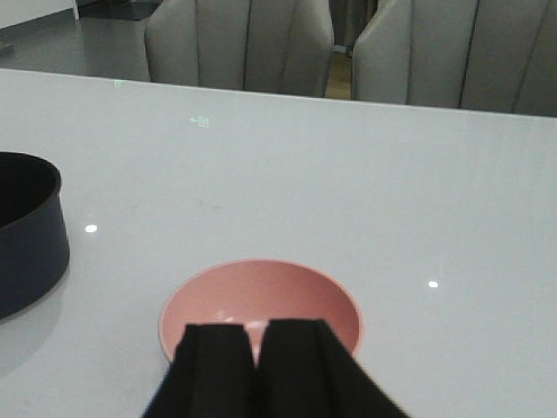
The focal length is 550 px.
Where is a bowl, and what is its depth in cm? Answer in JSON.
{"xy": [252, 292], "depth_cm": 42.3}
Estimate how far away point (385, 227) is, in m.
0.574
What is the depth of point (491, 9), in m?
1.184
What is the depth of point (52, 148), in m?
0.763
